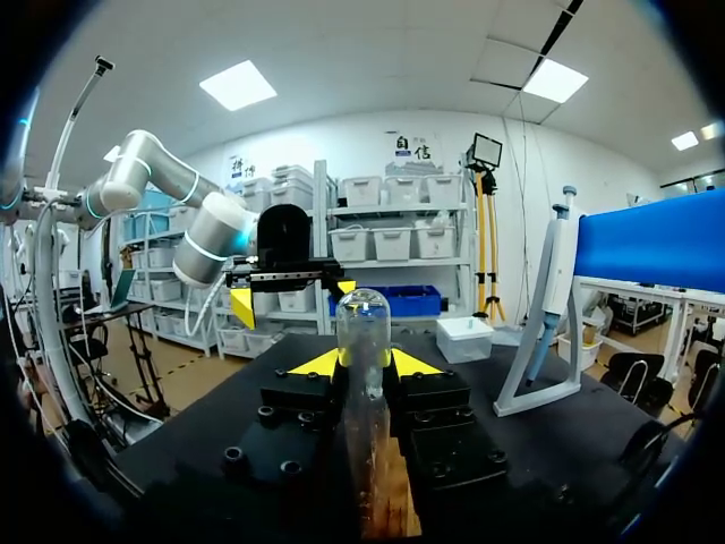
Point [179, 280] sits 2.45 m from the camera.
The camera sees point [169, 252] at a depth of 2.18 m.
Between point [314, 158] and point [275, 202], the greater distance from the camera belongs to point [314, 158].
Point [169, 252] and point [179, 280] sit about 0.45 m from each other.
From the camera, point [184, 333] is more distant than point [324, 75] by 0.47 m.
